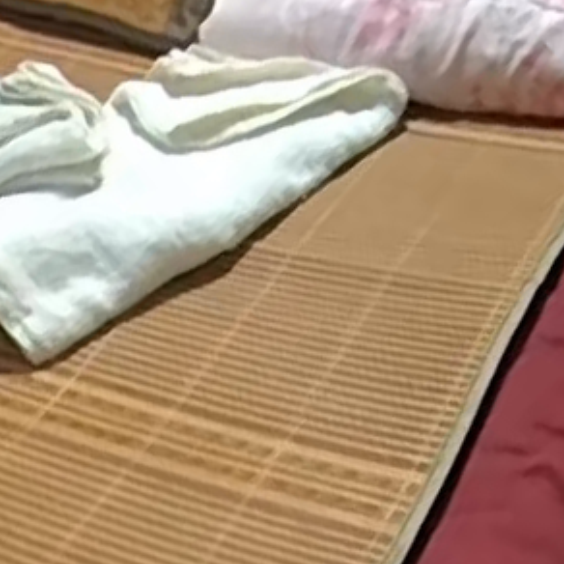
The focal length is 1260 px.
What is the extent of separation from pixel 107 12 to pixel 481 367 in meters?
0.494

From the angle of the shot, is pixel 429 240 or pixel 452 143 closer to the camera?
pixel 429 240

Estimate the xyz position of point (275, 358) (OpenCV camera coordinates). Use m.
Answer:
(-0.004, 0.042, 0.705)

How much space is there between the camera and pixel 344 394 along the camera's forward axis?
0.672m

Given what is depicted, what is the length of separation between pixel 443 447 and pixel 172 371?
169 mm

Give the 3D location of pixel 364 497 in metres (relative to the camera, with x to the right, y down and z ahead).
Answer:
(0.040, 0.105, 0.614)

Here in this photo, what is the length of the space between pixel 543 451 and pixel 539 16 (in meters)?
0.338

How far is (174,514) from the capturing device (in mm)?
628

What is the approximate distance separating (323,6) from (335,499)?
1.335ft

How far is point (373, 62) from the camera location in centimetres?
88.0

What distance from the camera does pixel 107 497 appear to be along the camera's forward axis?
64.3 cm

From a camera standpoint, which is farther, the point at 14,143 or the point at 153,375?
the point at 14,143

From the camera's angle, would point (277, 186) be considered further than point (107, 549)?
Yes

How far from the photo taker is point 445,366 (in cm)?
66.9

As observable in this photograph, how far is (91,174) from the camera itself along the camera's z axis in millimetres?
817

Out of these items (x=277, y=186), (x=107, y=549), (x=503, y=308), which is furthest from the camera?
(x=277, y=186)

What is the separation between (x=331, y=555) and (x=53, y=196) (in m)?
0.331

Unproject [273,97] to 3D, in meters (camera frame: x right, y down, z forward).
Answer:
(-0.006, -0.128, 0.874)

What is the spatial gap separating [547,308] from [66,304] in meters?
0.275

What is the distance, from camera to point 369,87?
0.869m

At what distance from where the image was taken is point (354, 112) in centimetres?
87.3

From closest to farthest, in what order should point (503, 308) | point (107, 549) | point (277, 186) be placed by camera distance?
point (107, 549) → point (503, 308) → point (277, 186)

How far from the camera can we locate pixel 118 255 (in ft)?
2.437
